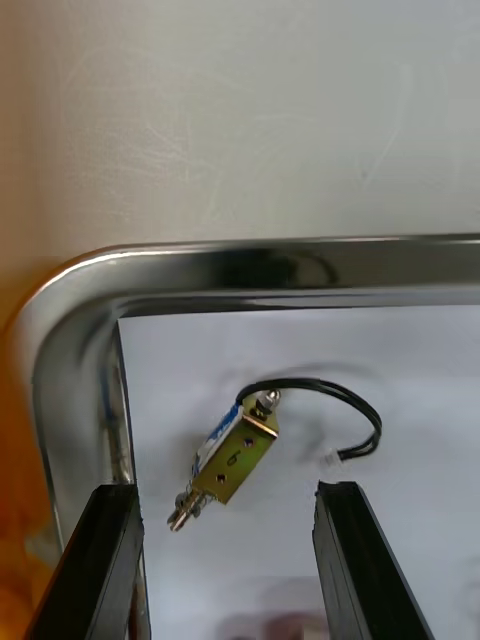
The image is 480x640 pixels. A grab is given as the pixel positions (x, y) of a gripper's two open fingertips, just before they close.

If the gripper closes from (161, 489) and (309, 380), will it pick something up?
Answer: No

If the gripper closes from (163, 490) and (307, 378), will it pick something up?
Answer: No

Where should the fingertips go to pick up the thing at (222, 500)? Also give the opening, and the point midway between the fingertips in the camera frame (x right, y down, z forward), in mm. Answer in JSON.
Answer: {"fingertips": [[192, 398], [287, 452]], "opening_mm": 37, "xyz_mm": [3, 38, 129]}

